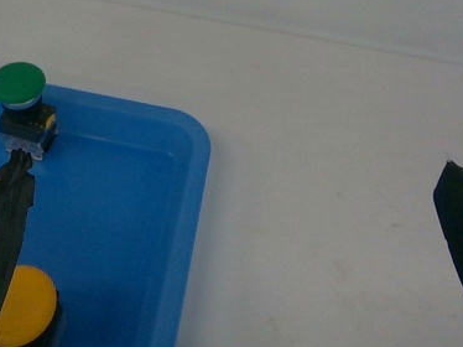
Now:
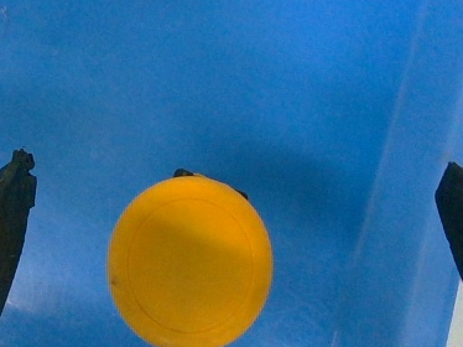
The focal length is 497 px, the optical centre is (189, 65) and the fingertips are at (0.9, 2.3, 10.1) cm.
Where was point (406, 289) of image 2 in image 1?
[150, 338]
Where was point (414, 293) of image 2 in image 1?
[154, 338]
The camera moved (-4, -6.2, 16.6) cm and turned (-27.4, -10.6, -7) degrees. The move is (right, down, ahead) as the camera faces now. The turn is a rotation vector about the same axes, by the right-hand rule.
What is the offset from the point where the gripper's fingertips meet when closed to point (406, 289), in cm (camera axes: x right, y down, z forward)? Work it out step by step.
Same point in image 1: (150, 338)
Lens distortion: small
Without the rotation = (150, 338) rotated by (27.4, 10.6, 7) degrees = (227, 76)
Shift in y = 76 - 289 = -213 px
Pixels from centre = 76 - 65 = 11 px
Depth = (focal length × move down - pixels from centre × move ahead) / shift = (497 × (-6.2) - 11 × 16.6) / (-213) = (-3081.4 - 182.6) / (-213) = -3264 / (-213) = 15.3 cm
Right of the camera ≈ 6.8 cm
Down from the camera ≈ 7.0 cm
From the fingertips = (right, down, depth) - fingertips = (6.8, 7.0, 15.3) - (0.9, 2.3, 10.1) = (5.9, 4.7, 5.2) cm
Is that point where the fingertips would close? no
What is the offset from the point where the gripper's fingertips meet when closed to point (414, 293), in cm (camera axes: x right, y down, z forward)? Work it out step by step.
Same point in image 1: (154, 338)
Lens distortion: small
Without the rotation = (154, 338) rotated by (27.4, 10.6, 7) degrees = (231, 77)
Shift in y = 77 - 293 = -216 px
Pixels from centre = 77 - 65 = 12 px
Depth = (focal length × move down - pixels from centre × move ahead) / shift = (497 × (-6.2) - 12 × 16.6) / (-216) = (-3081.4 - 199.2) / (-216) = -3280.6 / (-216) = 15.2 cm
Right of the camera = (x - centre x) × depth / focal length = (414 - 189) × 15.2 / 497 = 6.9 cm
Down from the camera = (y - centre y) × depth / focal length = (293 - 65) × 15.2 / 497 = 7.0 cm
From the fingertips = (right, down, depth) - fingertips = (6.9, 7.0, 15.2) - (0.9, 2.3, 10.1) = (6.0, 4.7, 5.1) cm
Is that point where the fingertips would close? no
